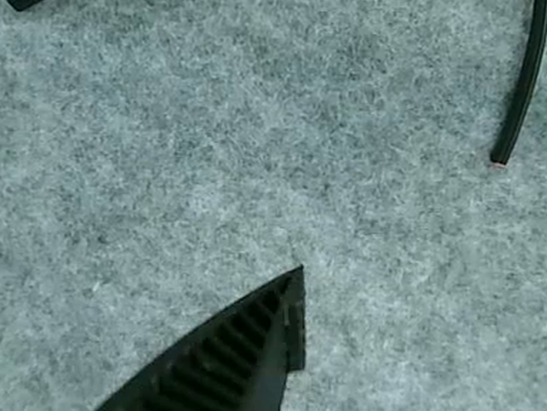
Report the depth value at the spot at (512,296). In inches, please. Roughly is fine. Return JSON.

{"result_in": 6}

Depth estimate for the spot at (226,271), please. In inches, please. Roughly is fine. Return JSON.

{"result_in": 7}

What's the depth to the spot at (186,393) in inches? Roughly is fine. Return JSON.

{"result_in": 4}

Tell me the distance between the camera and the spot at (167,151). In inches, please. Roughly is fine. Return JSON.

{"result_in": 7}

